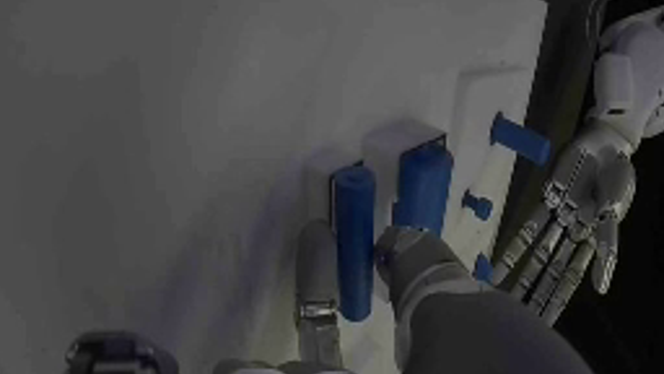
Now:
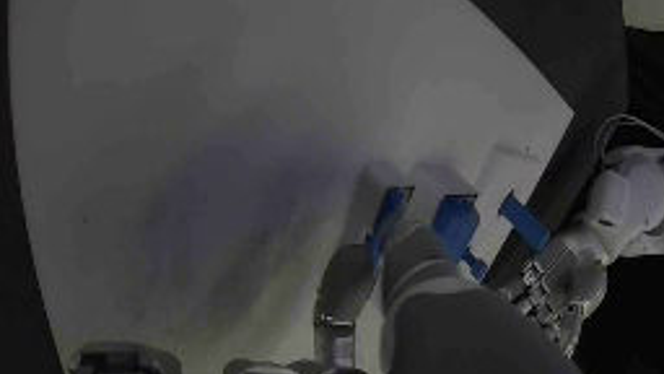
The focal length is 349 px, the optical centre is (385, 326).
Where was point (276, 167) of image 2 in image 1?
[215, 212]
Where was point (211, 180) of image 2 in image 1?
[153, 257]
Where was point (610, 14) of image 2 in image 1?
out of view
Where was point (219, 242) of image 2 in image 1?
[185, 307]
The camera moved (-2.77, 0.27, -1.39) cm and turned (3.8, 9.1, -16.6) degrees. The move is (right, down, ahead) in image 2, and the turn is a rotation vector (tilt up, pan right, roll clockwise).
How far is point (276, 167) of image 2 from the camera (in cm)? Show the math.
Same point in image 1: (215, 212)
Lens distortion: too large to triangulate
Depth ≈ 12.2 cm
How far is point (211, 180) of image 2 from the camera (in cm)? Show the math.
Same point in image 1: (153, 257)
Lens distortion: too large to triangulate
Depth ≈ 10.4 cm
